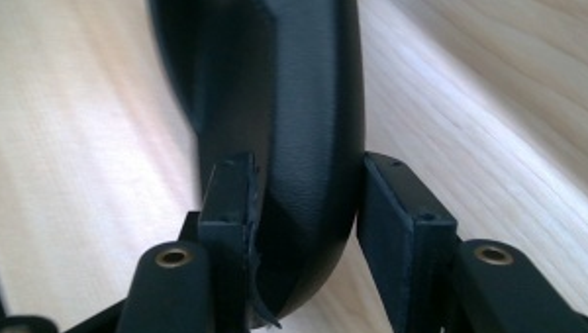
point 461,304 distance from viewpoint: 7 centimetres
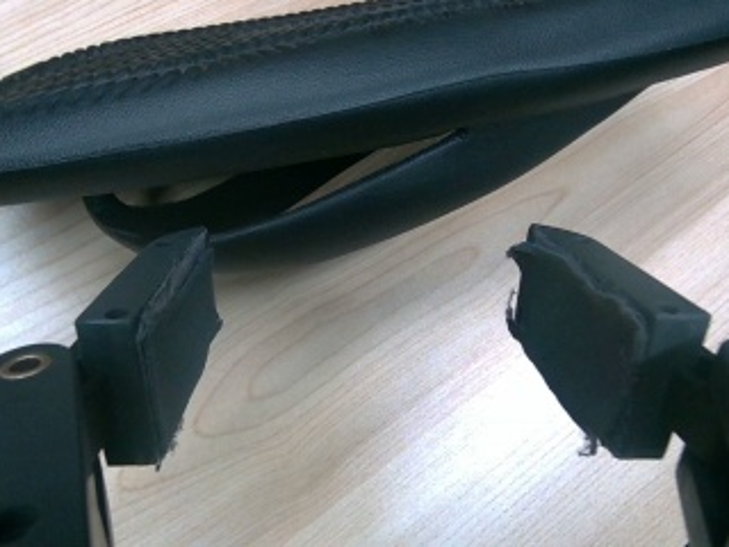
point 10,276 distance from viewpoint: 18 centimetres
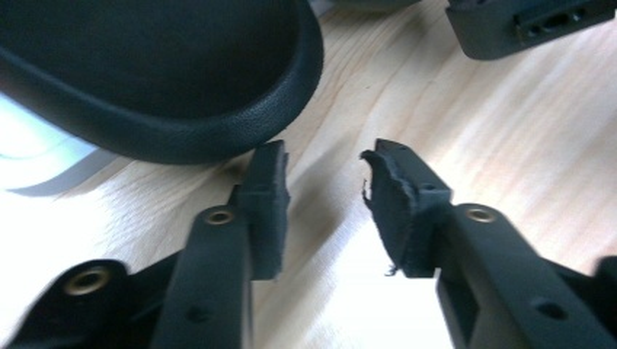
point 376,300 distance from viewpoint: 12 centimetres
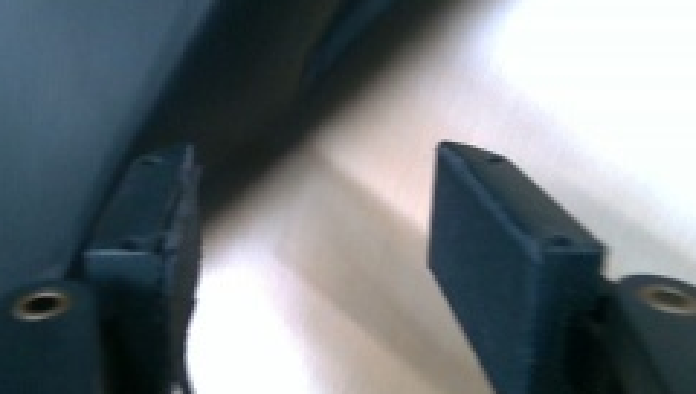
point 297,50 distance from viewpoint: 14 centimetres
